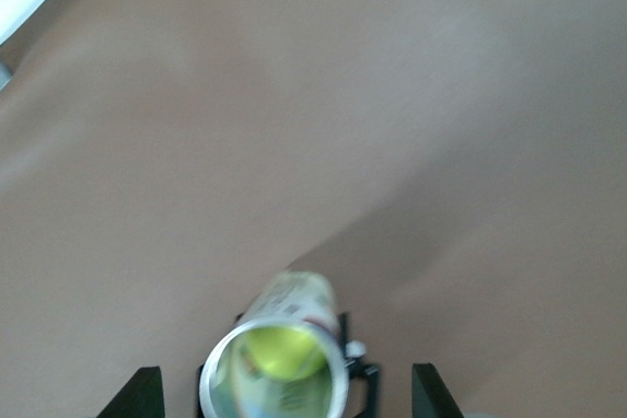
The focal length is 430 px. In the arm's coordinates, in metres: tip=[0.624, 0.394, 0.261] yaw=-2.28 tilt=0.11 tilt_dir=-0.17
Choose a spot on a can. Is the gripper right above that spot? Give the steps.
Can: pixel (274, 383)
Where the gripper would land: (302, 327)
Gap right in the picture ≈ -0.021 m
Gap up in the picture ≈ -0.044 m
Picture right, in the arm's axes = (cos(yaw), sin(yaw)) = (cos(-2.28), sin(-2.28)) = (-0.651, -0.759)
Picture up, in the arm's axes = (-sin(yaw), cos(yaw)) = (0.759, -0.651)
Move = gap right · picture right + gap up · picture up = -0.021 · (-0.651, -0.759) + (-0.044) · (0.759, -0.651) = (-0.020, 0.045) m
New position = tip + move = (0.624, 0.394) + (-0.020, 0.045) = (0.604, 0.439) m
Distance to move = √((-0.020)² + 0.045²) = 0.049 m
Lined up (within 0.02 m)? 0.049 ≥ 0.02, so no
